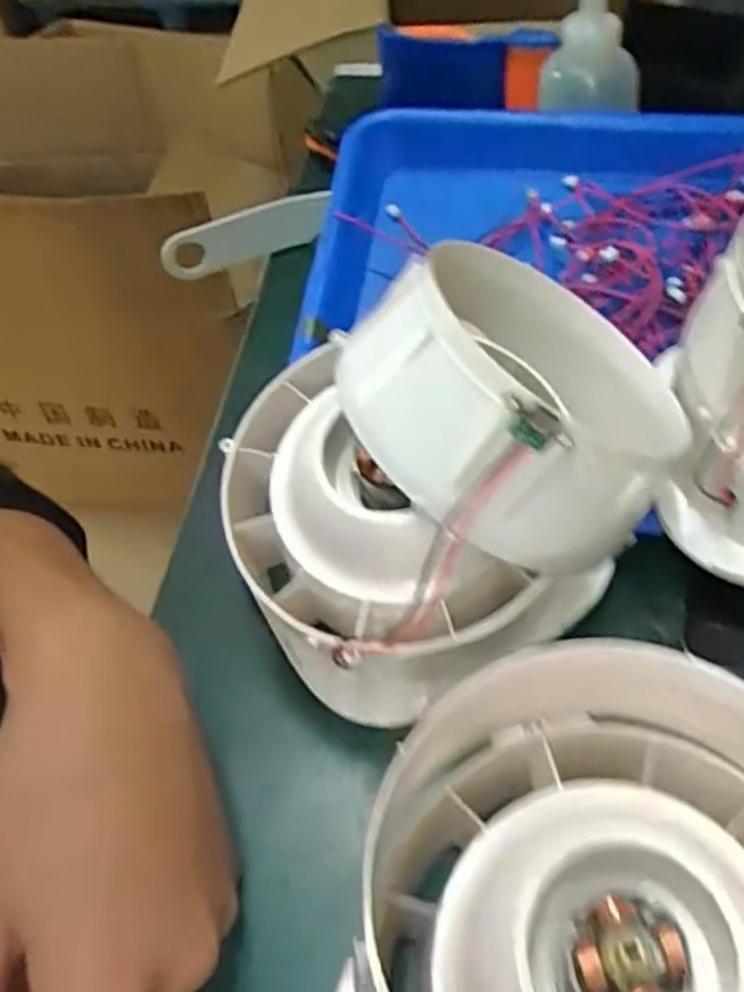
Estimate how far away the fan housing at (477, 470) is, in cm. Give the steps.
Opposite edges: (278, 647), (632, 343)
True size ≈ 16.9 cm
Size in pixels = √((632 − 278)² + (647 − 343)²) = 467 px
Focal length ≈ 810 px
Distance from the camera = focal length × true size / size in pixels = 810 × 16.9 / 467 = 29.3 cm
